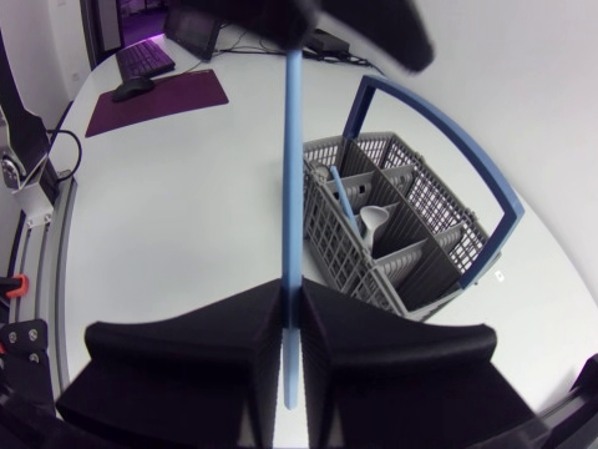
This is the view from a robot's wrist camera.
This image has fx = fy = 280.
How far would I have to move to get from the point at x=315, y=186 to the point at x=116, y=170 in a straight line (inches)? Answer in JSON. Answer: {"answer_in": 14.7}
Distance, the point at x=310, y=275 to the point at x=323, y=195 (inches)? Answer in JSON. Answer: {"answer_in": 4.6}
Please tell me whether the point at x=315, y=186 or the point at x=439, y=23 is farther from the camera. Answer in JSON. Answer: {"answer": "point at x=439, y=23"}
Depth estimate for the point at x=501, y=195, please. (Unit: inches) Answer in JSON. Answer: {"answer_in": 6.4}
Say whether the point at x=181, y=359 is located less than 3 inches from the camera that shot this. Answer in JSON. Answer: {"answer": true}
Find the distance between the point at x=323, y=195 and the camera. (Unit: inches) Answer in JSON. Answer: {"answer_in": 10.9}
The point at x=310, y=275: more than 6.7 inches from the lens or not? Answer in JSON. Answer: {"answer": true}
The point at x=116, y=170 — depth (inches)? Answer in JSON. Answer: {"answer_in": 16.7}
